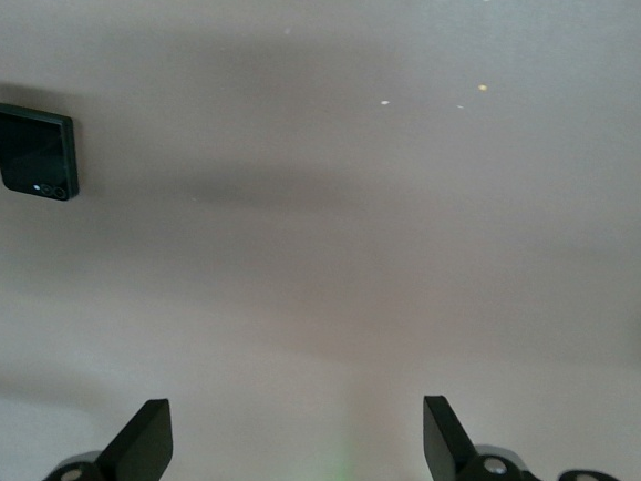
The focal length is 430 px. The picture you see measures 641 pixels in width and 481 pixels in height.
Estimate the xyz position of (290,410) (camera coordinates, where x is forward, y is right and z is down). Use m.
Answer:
(0.544, -0.038, 0.218)

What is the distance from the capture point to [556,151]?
0.37 metres

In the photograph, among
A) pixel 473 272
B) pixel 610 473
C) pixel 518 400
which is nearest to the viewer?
pixel 473 272

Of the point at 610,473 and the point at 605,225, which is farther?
the point at 610,473

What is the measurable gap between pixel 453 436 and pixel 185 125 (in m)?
0.36

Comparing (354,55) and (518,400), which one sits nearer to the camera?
(354,55)

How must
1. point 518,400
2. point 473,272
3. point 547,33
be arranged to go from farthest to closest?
point 518,400
point 473,272
point 547,33

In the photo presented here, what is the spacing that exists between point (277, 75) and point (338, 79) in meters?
0.05

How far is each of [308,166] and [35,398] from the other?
0.52 meters

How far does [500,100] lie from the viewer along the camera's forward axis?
353 mm

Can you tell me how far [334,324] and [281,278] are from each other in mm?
79

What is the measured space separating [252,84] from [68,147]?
0.19 m

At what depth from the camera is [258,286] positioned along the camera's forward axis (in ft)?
1.53

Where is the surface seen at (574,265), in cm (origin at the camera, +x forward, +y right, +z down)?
(40.9, 24.6, 2.4)

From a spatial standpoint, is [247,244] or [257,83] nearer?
[257,83]

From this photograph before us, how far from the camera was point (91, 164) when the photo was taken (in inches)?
16.78

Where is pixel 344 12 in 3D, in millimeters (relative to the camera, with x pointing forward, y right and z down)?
(340, 19, -180)

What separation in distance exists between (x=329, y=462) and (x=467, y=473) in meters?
0.54

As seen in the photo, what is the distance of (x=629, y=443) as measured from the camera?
500 mm

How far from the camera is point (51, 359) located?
0.56 metres

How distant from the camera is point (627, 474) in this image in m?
0.52

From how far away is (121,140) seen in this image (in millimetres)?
411

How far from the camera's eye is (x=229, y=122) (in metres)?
0.39
